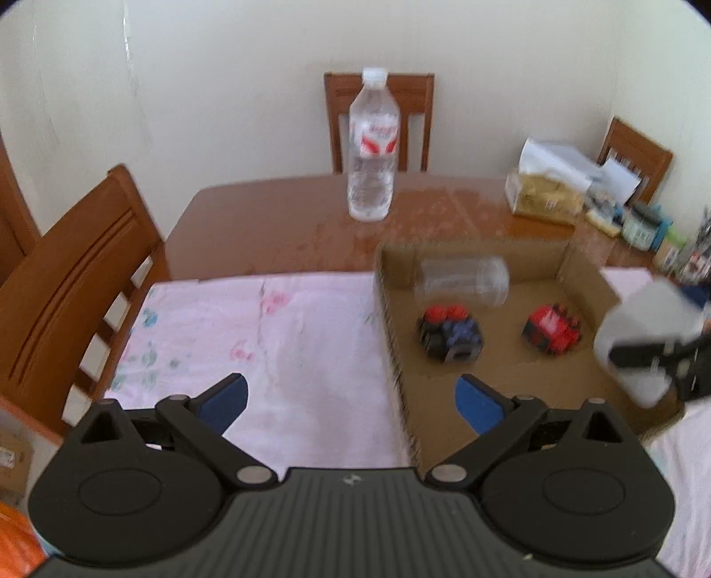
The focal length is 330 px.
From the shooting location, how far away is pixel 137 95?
2.872 ft

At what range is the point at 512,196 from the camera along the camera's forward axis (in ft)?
1.651

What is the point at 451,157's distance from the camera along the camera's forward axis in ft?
3.930

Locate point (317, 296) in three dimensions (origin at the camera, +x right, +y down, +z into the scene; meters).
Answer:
(-0.037, -0.003, 0.357)

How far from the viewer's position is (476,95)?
1014 millimetres

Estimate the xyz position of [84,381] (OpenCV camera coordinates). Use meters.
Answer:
(-0.345, 0.107, 0.314)

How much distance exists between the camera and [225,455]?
0.065 meters

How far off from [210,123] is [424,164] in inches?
31.83

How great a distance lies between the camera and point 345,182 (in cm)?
56.9

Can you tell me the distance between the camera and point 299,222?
1.559 ft

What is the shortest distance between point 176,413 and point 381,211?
1.411ft

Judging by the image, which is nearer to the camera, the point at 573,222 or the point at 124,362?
the point at 124,362

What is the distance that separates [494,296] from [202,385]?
0.294m

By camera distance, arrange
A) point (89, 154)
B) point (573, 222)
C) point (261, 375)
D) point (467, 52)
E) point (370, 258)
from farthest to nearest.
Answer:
point (89, 154) → point (467, 52) → point (573, 222) → point (370, 258) → point (261, 375)

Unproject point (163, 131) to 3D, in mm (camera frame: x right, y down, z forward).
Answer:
(-722, -641, 1003)

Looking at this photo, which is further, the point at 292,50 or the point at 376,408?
the point at 292,50

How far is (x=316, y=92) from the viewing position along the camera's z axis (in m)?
0.991

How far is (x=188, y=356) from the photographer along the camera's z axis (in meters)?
0.302

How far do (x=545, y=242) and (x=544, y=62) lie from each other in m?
1.162

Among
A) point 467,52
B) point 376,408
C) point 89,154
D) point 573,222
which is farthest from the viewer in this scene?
point 89,154

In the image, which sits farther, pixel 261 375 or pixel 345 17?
pixel 345 17

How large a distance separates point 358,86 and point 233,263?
0.873m

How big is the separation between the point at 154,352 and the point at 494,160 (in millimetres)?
1372
